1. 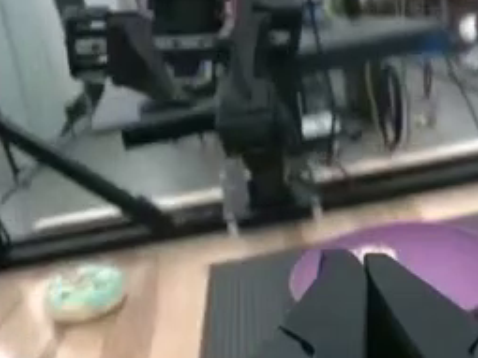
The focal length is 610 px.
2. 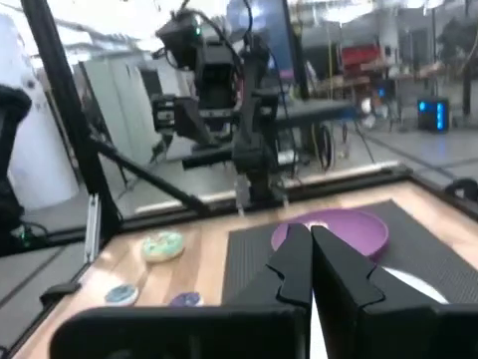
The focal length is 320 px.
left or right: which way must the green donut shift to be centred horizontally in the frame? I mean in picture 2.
right
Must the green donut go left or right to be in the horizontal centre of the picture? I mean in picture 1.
right
